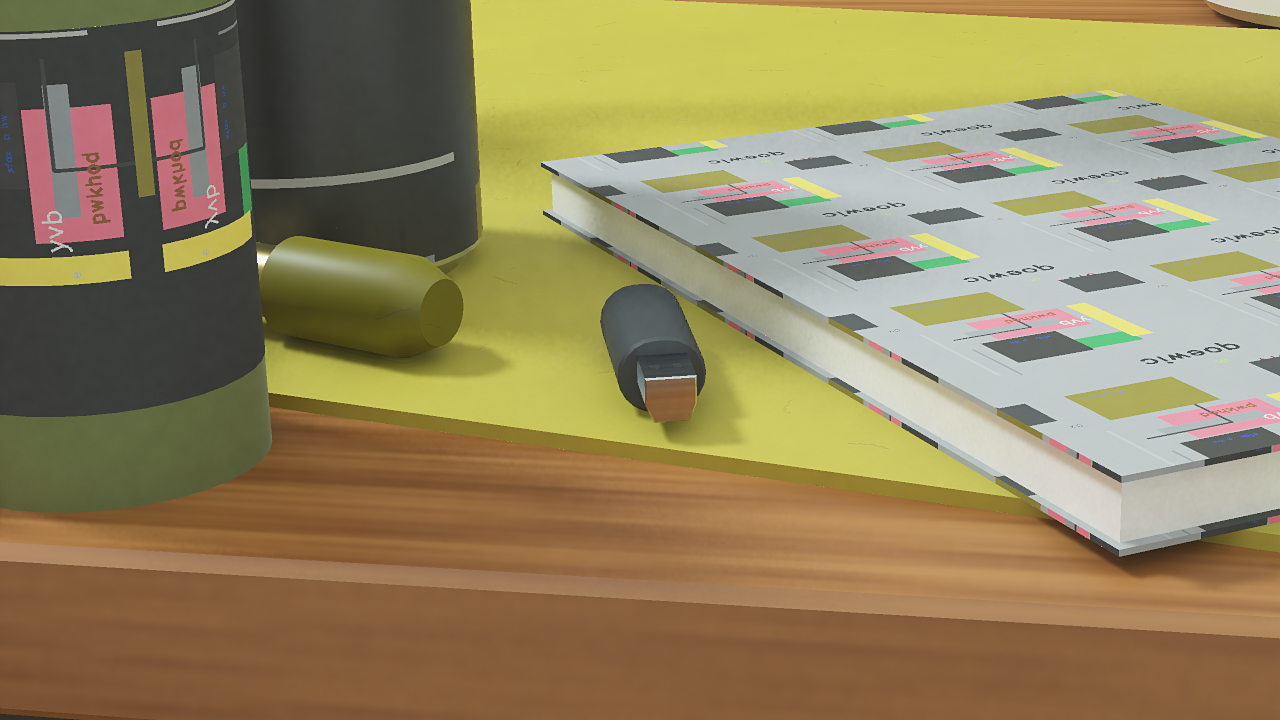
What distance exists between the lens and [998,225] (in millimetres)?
426

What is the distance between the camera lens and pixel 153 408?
1.113ft

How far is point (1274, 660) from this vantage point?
0.293 meters

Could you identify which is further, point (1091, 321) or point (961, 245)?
point (961, 245)

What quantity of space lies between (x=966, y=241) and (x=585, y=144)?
0.159 m

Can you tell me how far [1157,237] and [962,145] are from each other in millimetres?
82

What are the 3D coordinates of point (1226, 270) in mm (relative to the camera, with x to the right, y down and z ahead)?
(100, -15, 393)

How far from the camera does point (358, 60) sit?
0.418 m

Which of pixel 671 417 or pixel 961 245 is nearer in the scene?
pixel 671 417

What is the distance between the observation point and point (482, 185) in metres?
0.518

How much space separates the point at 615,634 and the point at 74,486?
0.086 metres

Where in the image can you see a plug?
(357, 296)

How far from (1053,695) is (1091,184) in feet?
0.575

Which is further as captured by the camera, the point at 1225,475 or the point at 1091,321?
the point at 1091,321

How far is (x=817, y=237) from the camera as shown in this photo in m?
0.422

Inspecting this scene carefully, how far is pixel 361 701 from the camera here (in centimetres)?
32.3

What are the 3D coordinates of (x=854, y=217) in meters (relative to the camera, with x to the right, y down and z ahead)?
(0.040, -0.027, 0.435)

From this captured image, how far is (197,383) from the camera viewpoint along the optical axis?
34.3 cm
